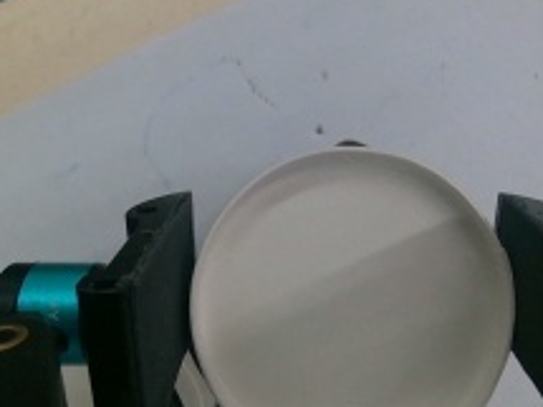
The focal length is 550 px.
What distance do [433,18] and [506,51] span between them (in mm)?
48

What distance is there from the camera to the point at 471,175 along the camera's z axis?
0.313m

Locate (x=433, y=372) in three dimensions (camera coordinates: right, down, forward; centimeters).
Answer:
(2.8, 2.9, 9.2)

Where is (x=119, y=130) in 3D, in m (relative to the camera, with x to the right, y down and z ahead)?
(-0.085, -0.041, 0.317)

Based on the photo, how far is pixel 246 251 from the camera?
0.097 metres

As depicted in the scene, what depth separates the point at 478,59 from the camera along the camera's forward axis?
0.323 metres

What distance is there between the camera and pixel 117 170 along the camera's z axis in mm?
314

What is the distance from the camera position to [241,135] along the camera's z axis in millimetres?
316

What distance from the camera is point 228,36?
324 mm

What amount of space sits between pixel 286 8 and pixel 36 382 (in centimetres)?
29.9

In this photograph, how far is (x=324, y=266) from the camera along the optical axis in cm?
9.6

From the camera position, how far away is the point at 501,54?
32.3 cm

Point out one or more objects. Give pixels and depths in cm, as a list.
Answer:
- topmost cup [349, 309]: 9.5 cm

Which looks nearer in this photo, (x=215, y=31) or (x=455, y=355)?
(x=455, y=355)

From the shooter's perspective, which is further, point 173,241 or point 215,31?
point 215,31

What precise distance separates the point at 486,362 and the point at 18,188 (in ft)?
0.939
